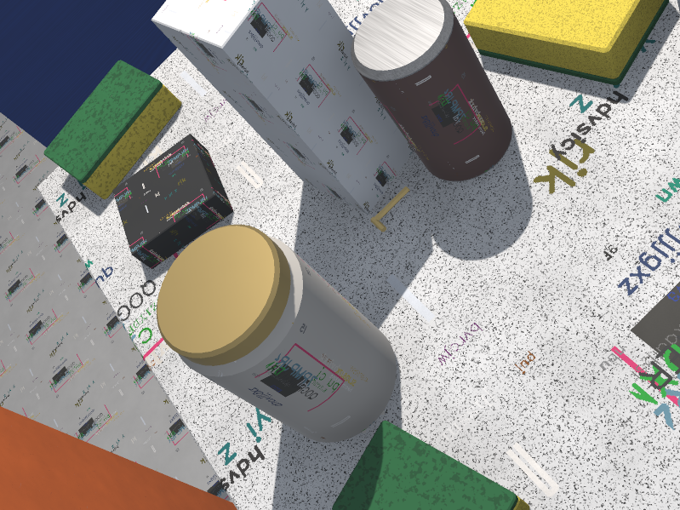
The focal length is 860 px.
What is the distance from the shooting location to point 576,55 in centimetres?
55.9

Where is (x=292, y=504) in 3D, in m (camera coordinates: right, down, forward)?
(-0.030, 0.155, 0.534)

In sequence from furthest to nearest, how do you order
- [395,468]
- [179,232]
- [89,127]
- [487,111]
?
[89,127] > [179,232] > [487,111] > [395,468]

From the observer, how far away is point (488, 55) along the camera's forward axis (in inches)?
24.65

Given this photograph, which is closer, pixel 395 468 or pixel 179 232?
pixel 395 468

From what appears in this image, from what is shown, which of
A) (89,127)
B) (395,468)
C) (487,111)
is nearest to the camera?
(395,468)

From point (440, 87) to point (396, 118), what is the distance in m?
0.043

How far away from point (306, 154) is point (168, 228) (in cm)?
15.4

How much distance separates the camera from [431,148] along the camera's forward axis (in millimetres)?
553

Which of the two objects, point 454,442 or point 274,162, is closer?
point 454,442

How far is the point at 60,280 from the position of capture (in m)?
2.222

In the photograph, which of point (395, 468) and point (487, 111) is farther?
point (487, 111)

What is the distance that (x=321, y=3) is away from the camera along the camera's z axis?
19.84 inches

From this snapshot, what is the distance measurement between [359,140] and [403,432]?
0.650 ft

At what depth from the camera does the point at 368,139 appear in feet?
1.903

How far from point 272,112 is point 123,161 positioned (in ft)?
0.885

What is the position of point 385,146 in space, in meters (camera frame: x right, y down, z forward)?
(0.032, -0.075, 0.595)

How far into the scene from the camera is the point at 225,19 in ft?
1.566

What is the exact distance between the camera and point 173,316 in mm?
450

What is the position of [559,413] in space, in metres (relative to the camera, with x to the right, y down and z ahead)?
(0.123, 0.089, 0.483)

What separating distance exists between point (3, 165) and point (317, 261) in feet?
7.304

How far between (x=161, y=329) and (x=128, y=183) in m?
0.289

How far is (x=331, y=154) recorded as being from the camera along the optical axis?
1.839 ft
